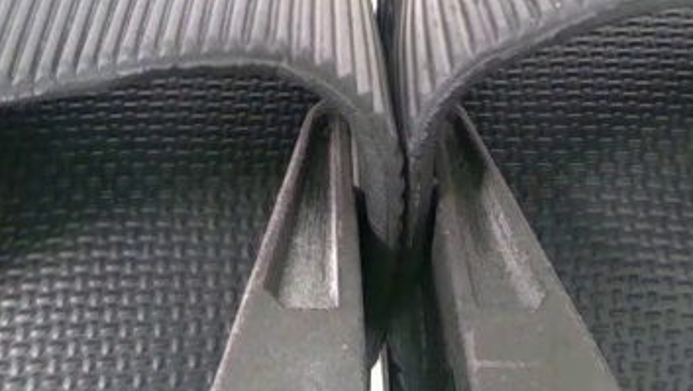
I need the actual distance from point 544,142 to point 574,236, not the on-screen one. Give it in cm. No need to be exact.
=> 2
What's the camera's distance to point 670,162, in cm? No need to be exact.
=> 12
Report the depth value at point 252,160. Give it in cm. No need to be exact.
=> 12
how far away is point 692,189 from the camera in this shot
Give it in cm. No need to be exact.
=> 12
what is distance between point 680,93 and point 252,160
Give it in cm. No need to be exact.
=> 9
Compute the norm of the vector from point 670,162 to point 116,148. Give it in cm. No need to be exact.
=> 11
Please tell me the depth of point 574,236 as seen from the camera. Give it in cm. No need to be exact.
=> 12
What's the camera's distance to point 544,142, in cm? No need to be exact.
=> 12
